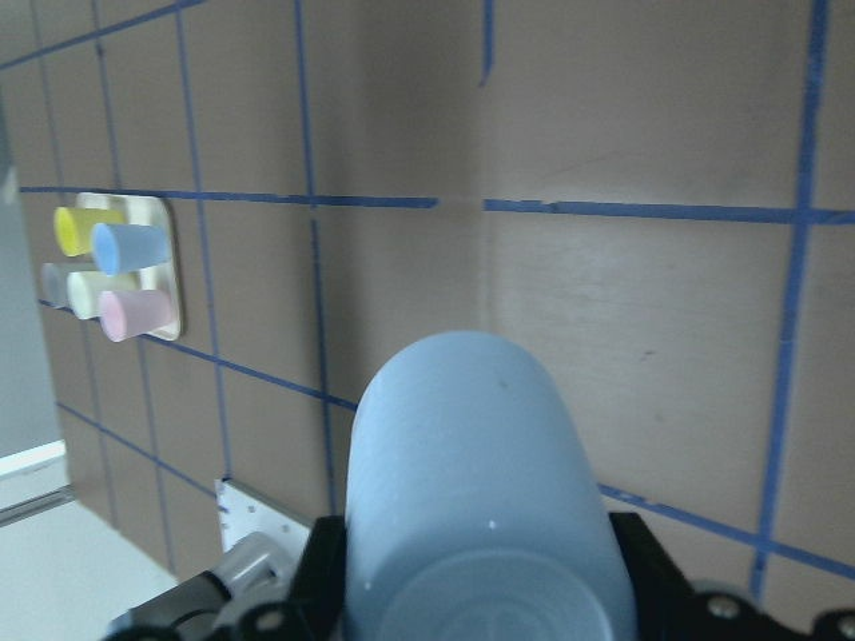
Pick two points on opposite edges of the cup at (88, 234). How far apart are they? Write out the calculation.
Real span ≈ 6.7 cm
Edges: (88, 251), (89, 208)
Apparent span = √((89 - 88)² + (251 - 208)²) = 43 px
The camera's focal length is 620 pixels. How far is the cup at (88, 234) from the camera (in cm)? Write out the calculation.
Depth = focal length × real span / apparent span = 620 × 6.7 / 43 = 96.6 cm
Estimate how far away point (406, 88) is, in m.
0.58
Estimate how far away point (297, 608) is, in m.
0.11
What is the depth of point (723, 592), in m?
0.11
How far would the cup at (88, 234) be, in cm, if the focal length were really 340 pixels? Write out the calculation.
Depth = focal length × real span / apparent span = 340 × 6.7 / 43 = 53.0 cm
